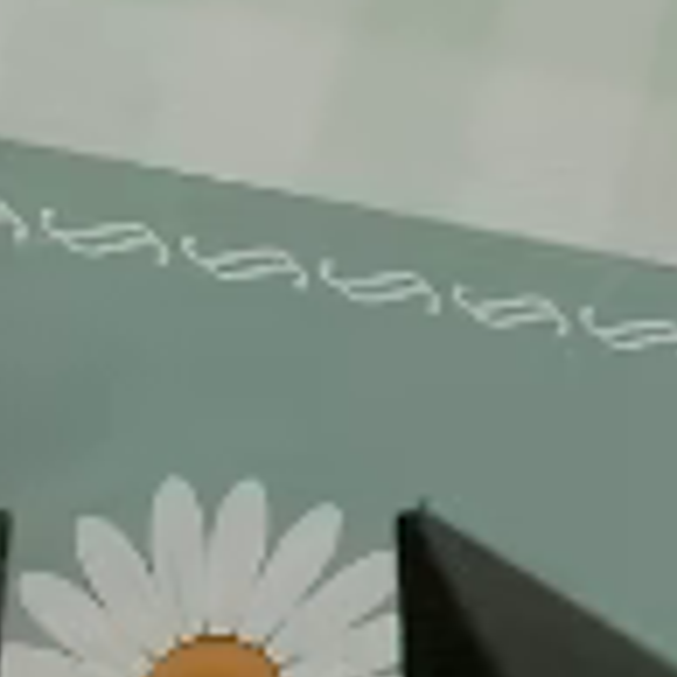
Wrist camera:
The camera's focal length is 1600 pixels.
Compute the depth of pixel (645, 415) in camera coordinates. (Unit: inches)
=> About 16.9 in from the camera.
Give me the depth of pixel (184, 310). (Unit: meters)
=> It's roughly 0.392 m from the lens.
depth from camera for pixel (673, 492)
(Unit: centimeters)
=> Close to 43.6 cm.
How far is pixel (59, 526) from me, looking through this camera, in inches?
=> That's 15.5 in.
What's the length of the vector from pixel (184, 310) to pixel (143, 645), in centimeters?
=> I'd say 8.6 cm.
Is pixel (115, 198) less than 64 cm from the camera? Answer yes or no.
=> Yes.
